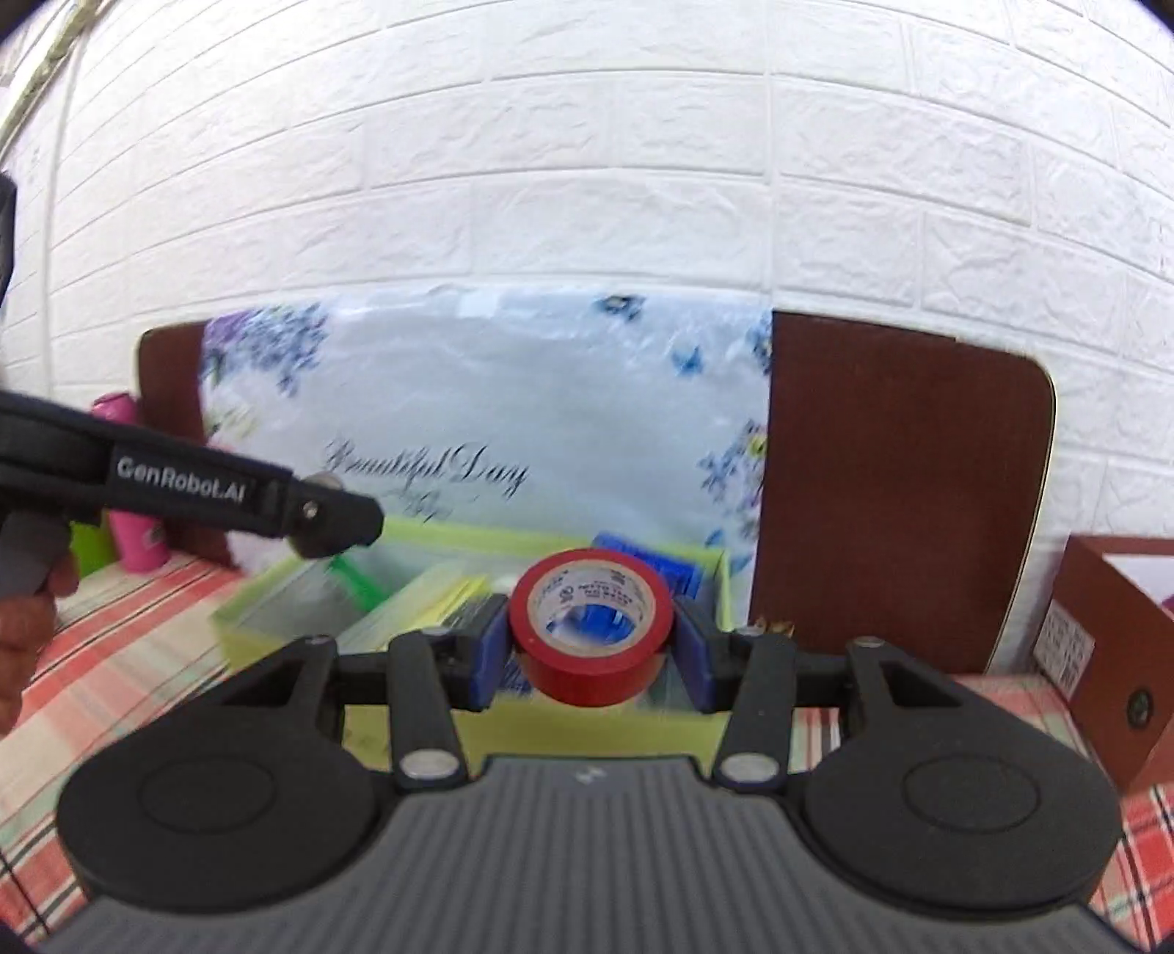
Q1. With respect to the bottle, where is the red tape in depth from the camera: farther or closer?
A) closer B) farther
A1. A

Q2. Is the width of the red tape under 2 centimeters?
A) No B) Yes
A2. A

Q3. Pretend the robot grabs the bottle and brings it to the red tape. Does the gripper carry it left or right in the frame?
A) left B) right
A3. B

